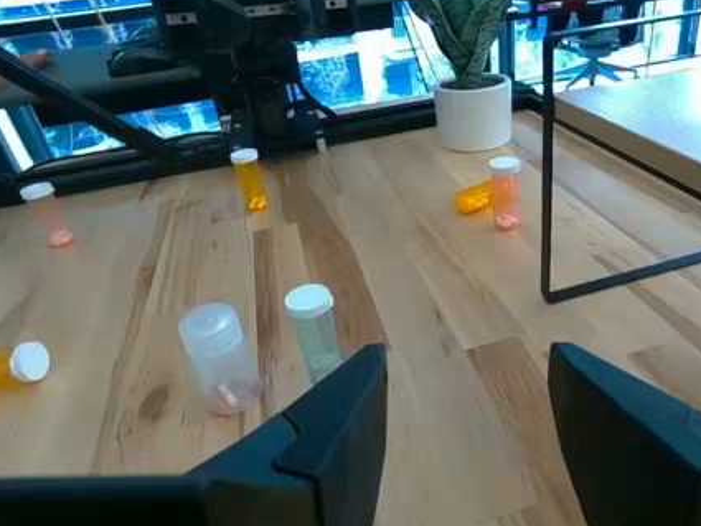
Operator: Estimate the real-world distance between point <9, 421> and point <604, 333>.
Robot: 38.5cm
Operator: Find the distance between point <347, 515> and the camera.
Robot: 7.2cm
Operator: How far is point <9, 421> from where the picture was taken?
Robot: 36.6cm
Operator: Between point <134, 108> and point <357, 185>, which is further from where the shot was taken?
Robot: point <134, 108>
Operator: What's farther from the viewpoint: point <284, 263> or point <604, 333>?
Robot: point <284, 263>
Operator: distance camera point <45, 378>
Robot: 39.9cm
